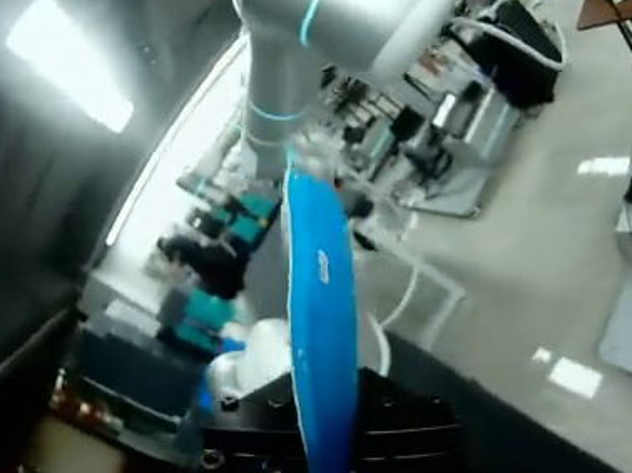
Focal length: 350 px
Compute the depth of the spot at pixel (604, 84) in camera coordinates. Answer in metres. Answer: 1.28
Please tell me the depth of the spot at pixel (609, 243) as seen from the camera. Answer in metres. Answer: 0.97
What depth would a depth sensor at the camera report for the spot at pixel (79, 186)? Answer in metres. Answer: 4.11
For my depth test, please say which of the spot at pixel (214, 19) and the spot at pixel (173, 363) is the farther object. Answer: spot at pixel (214, 19)
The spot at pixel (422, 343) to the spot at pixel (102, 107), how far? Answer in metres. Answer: 2.62
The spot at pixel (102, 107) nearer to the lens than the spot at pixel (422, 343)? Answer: no
